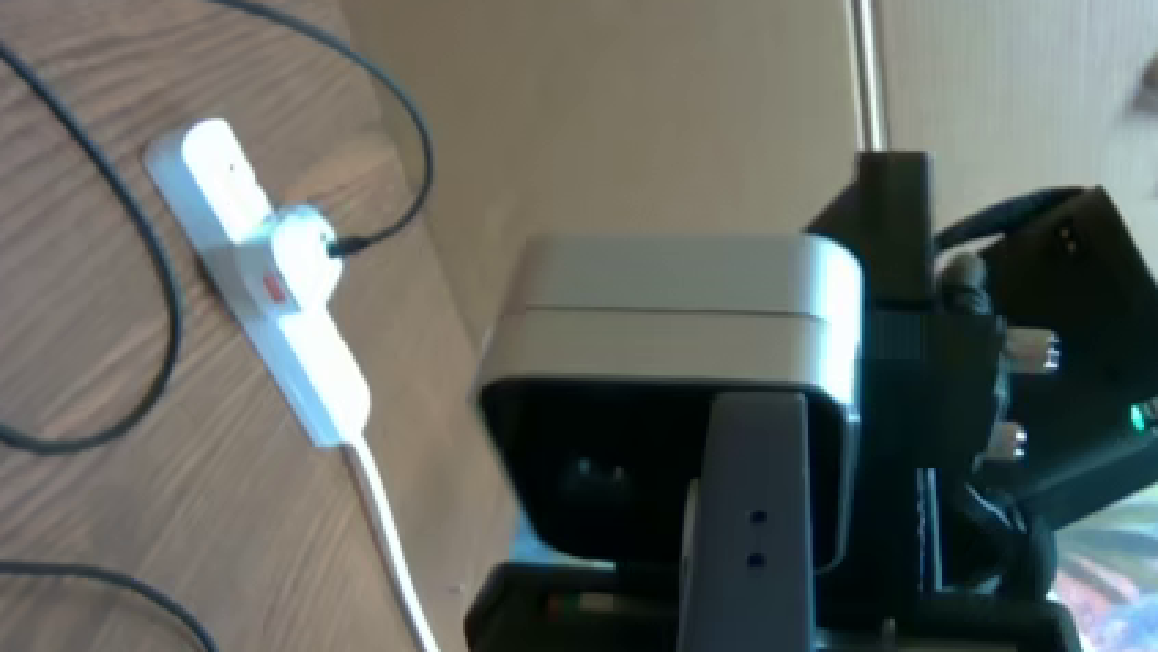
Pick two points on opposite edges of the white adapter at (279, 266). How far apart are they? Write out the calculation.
Actual span ≈ 20.1 cm
Endpoints: (194, 127), (368, 409)
Apparent span = √((368 - 194)² + (409 - 127)²) = 331 px
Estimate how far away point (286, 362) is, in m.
0.545
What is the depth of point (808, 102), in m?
0.812
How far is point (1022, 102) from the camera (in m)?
0.821
